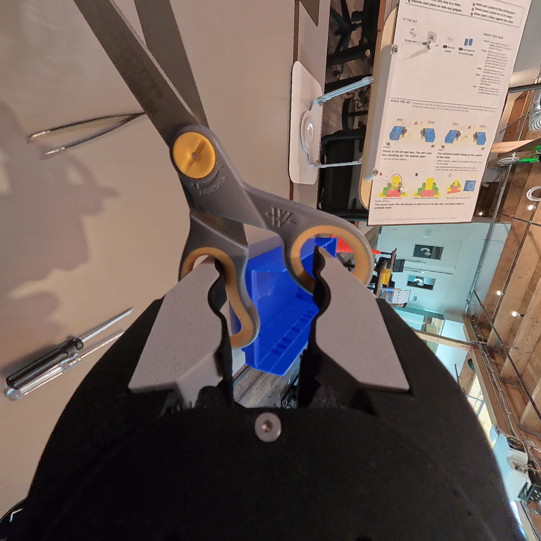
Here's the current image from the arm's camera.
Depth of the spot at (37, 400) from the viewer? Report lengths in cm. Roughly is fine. Approximately 20 cm.
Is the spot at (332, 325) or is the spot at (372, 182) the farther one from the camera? The spot at (372, 182).
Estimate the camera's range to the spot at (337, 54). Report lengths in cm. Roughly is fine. Approximately 170 cm.
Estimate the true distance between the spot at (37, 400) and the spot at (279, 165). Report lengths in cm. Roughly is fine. Approximately 49 cm.
